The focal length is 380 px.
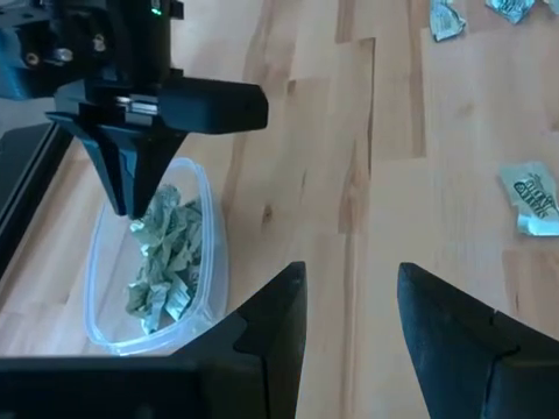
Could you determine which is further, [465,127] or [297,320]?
[465,127]

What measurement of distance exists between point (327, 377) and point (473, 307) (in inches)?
7.16

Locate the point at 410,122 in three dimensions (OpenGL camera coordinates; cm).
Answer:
(10.9, 7.2, -30.4)

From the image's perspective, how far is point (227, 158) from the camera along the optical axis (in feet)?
1.185

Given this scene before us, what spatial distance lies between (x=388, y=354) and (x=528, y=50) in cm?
27.3

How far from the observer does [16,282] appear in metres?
0.384

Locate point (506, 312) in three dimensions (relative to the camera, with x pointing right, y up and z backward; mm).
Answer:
(135, -62, -210)

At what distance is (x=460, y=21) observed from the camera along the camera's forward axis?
335mm

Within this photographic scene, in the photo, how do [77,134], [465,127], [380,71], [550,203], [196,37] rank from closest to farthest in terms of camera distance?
[550,203], [77,134], [465,127], [380,71], [196,37]

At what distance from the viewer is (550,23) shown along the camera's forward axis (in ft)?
0.981

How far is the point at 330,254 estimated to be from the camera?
27.3cm

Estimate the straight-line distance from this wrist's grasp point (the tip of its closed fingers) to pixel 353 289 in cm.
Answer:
15.3

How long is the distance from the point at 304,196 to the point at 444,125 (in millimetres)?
126

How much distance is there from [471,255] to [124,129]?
231mm

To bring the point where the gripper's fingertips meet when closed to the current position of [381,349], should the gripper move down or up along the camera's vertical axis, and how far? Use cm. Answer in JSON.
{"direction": "down", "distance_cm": 6.7}

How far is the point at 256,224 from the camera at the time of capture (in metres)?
0.311

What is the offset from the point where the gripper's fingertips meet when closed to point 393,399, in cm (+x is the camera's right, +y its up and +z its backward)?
(4.5, -9.1, -10.5)

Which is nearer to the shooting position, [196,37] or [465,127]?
[465,127]

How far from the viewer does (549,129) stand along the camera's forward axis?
10.01 inches

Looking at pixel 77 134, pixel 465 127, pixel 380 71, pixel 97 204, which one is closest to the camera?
pixel 77 134

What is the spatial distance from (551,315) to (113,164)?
11.45 inches

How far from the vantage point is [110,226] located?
0.376 meters

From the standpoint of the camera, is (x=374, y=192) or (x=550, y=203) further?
(x=374, y=192)

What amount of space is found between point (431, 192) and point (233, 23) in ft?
1.129

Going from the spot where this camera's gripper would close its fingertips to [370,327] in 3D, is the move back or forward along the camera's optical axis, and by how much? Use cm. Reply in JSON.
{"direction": "forward", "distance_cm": 12.9}

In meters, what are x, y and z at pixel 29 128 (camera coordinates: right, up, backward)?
(-1.419, 0.462, -2.308)

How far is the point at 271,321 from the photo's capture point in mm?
70
